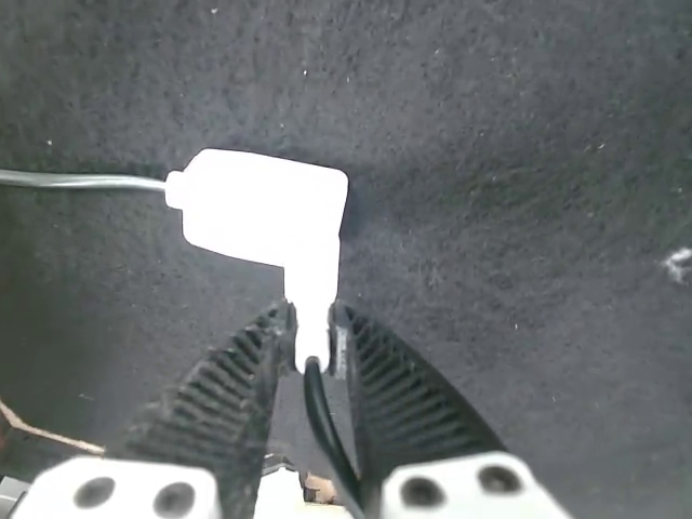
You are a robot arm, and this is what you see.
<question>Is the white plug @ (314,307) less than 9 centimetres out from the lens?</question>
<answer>nope</answer>
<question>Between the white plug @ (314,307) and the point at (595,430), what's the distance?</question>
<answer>15.4 centimetres</answer>
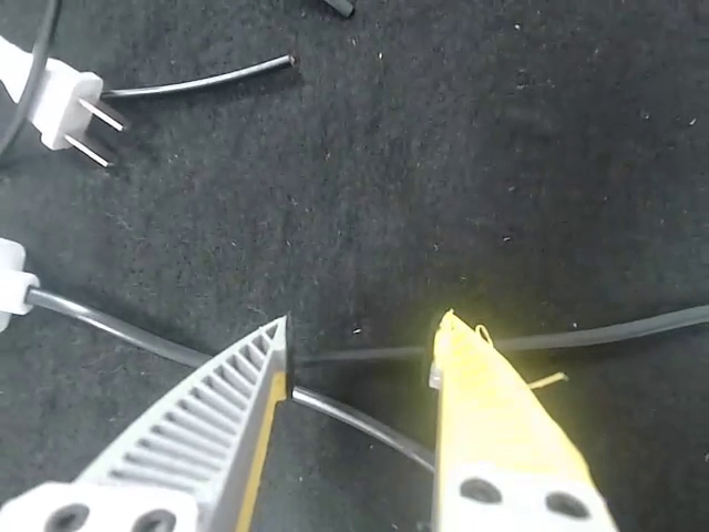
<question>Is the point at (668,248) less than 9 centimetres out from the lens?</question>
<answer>nope</answer>
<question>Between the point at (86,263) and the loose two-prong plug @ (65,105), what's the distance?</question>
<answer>4.6 centimetres</answer>
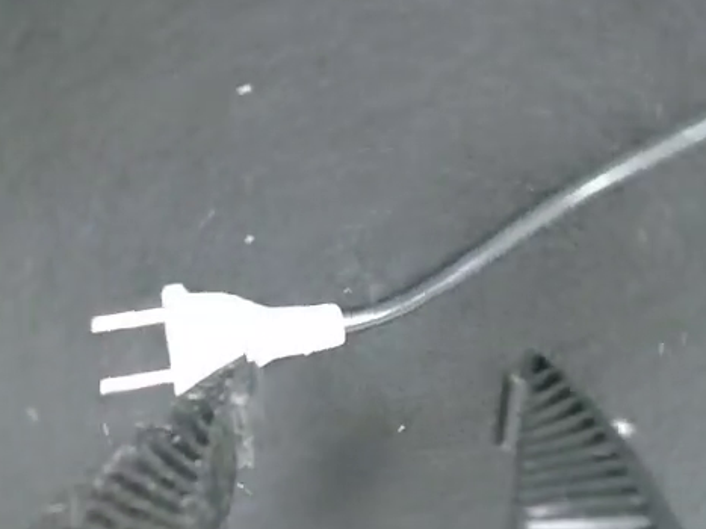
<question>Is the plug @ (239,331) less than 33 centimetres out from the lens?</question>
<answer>yep</answer>
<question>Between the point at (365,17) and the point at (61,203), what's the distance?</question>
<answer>6.9 centimetres</answer>
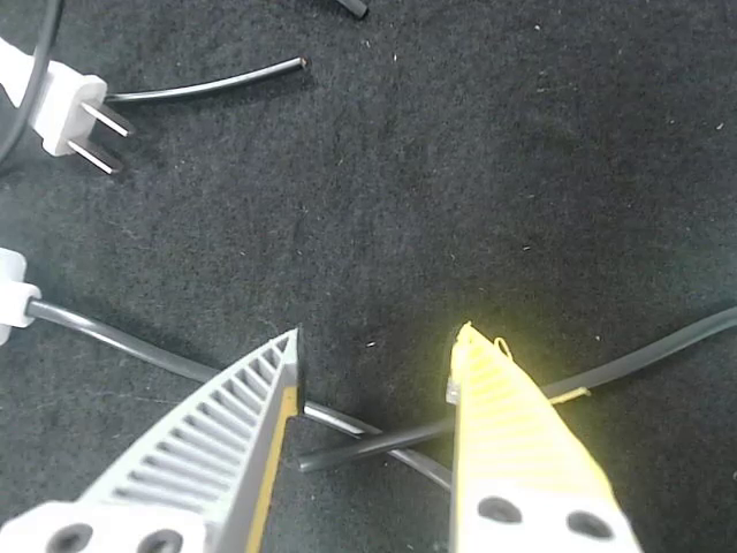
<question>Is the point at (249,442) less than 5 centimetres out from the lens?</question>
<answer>nope</answer>
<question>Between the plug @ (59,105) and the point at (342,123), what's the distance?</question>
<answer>7.8 centimetres</answer>
